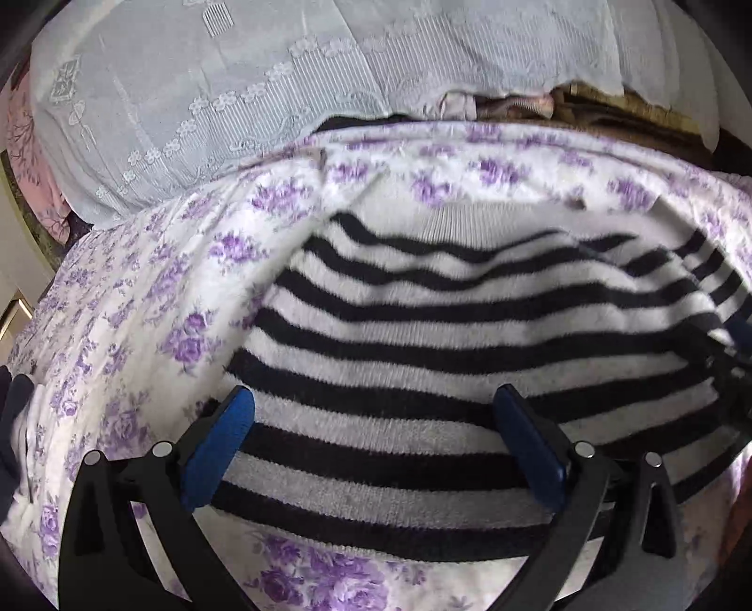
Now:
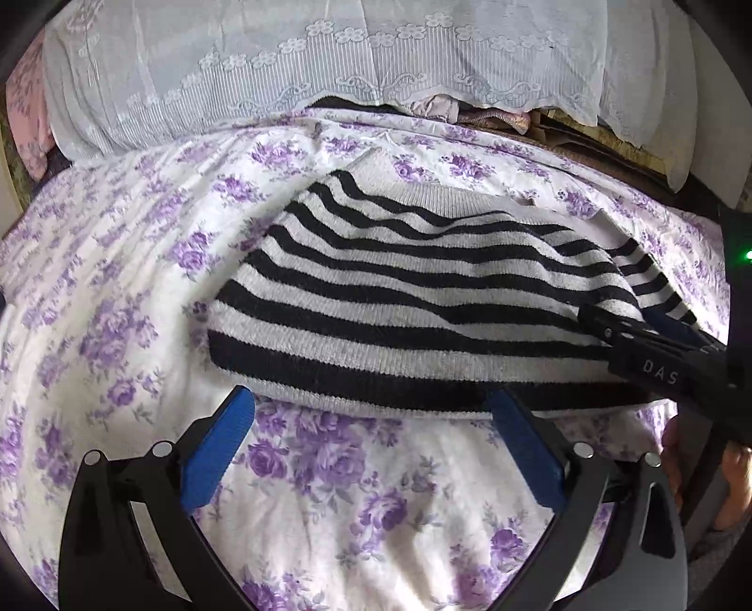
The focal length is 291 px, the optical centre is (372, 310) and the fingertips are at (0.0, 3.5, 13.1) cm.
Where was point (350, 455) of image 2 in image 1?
[370, 591]
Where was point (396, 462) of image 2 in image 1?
[423, 601]
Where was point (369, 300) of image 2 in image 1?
[388, 413]
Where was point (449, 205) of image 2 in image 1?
[486, 230]
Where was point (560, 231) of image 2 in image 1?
[624, 242]
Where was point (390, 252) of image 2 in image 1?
[415, 321]
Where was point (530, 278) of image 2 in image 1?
[601, 333]
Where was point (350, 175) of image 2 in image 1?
[354, 217]
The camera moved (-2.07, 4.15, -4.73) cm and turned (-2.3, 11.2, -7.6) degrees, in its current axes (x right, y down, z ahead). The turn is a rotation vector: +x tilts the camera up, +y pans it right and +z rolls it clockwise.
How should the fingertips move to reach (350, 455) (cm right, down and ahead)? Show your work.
Same point in image 1: (370, 591)
Lens distortion: too large to triangulate
Depth by eye ≈ 12.2 cm
Right of the camera ≈ -1.0 cm
Down from the camera ≈ 6.7 cm
Offset = (right, down, depth) − fingertips = (-1.0, 6.7, 12.2) − (0.0, 3.5, 13.1) = (-1.0, 3.2, -0.9) cm
Between the fingers? no
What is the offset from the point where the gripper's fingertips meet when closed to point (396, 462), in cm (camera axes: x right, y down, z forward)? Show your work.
Same point in image 1: (423, 601)
Lens distortion: too large to triangulate
Depth by eye ≈ 11.7 cm
Right of the camera ≈ 1.1 cm
Down from the camera ≈ 6.8 cm
Offset = (right, down, depth) − fingertips = (1.1, 6.8, 11.7) − (0.0, 3.5, 13.1) = (1.1, 3.3, -1.4) cm
Between the fingers? no
